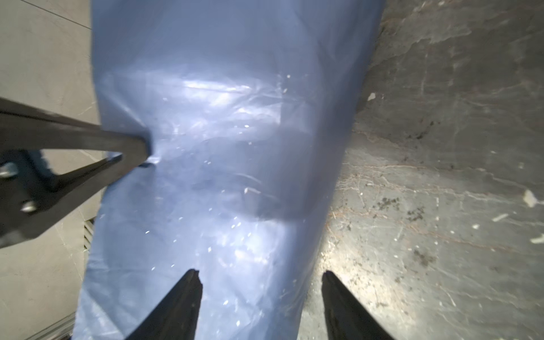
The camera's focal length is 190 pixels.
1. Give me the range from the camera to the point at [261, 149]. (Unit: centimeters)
10.4
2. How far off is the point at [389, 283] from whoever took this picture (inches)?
6.3
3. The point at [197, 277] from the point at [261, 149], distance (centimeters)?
6.7
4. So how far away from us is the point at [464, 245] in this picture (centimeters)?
13.6
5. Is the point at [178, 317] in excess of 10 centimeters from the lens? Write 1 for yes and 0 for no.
0
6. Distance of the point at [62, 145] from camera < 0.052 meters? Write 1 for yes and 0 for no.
0
